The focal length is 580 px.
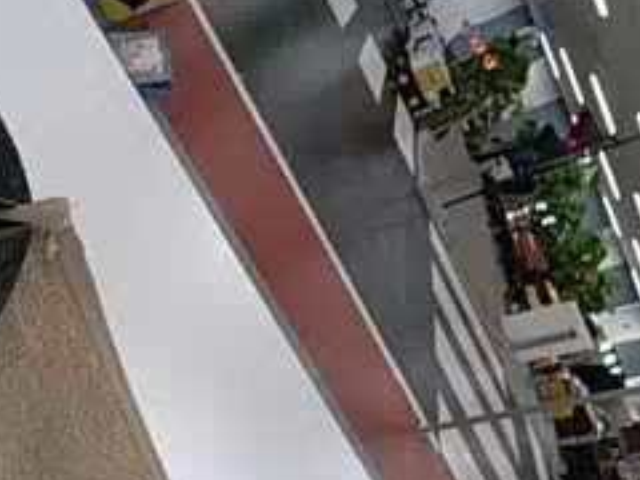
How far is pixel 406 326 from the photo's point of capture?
4.213 metres

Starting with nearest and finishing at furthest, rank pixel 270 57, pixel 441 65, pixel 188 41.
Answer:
pixel 188 41 → pixel 270 57 → pixel 441 65

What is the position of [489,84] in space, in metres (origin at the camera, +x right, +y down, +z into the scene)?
(2.433, -2.299, 8.870)

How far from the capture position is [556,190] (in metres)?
11.208

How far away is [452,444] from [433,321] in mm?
1082

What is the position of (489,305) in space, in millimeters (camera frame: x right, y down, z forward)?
(2122, 829, 7899)

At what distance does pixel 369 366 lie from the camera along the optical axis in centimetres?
324.1

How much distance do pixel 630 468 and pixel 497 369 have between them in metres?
3.821

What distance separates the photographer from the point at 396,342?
385.6 cm

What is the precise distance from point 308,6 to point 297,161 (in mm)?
2466

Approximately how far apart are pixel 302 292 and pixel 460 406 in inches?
100.65

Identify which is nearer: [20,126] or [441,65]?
[20,126]

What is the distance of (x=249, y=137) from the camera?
111.64 inches

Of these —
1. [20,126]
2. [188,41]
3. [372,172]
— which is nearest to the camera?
[20,126]

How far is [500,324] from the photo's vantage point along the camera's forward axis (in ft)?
26.007

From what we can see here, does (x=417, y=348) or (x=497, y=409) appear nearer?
(x=417, y=348)

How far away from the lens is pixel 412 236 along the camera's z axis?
5.538 meters

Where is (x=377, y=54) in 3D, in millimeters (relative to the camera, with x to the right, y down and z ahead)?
(738, -2479, 7828)

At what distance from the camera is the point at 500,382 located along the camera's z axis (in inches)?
271.18

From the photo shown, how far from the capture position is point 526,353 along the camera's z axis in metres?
7.707

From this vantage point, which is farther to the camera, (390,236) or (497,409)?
(497,409)

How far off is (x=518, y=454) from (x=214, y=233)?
6459mm

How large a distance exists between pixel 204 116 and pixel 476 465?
11.368ft
